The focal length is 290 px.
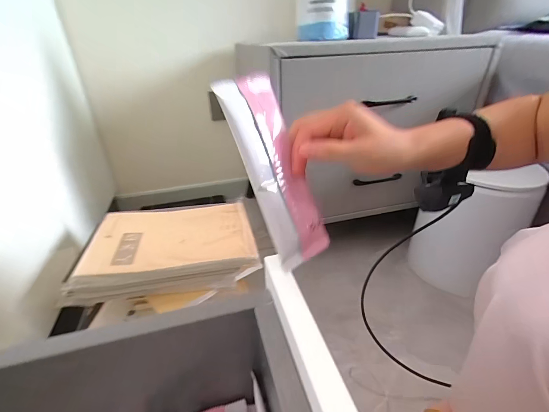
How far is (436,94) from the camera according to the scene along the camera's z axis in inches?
22.41

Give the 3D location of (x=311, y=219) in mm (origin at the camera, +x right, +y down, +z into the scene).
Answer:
(34, 12, 264)

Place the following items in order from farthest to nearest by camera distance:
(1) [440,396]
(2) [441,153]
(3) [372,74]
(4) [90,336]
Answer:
(3) [372,74], (1) [440,396], (2) [441,153], (4) [90,336]

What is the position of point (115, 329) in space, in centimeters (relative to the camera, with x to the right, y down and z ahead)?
(-12.8, 9.9, 23.2)

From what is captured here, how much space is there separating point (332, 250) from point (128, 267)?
1.608 ft

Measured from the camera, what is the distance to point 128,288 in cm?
42.1

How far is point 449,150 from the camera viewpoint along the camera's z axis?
0.276 metres

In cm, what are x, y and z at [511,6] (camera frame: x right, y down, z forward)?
(53.9, -45.2, 65.3)

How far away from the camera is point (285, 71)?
19.33 inches

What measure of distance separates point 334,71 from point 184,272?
1.377ft

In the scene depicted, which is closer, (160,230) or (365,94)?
(160,230)

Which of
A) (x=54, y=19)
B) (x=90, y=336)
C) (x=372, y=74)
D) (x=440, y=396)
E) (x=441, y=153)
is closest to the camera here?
(x=90, y=336)

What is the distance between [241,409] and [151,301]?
22.3 centimetres

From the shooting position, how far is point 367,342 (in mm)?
530

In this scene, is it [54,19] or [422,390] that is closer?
[422,390]

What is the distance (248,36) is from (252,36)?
0.011 metres

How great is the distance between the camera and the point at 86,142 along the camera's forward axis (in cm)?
79.4

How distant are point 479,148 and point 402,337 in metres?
0.380

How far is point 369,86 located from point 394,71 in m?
0.048

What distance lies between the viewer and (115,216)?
514 millimetres

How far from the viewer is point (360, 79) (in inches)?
20.82

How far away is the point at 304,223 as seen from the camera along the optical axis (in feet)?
0.853

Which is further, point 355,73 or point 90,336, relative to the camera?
point 355,73
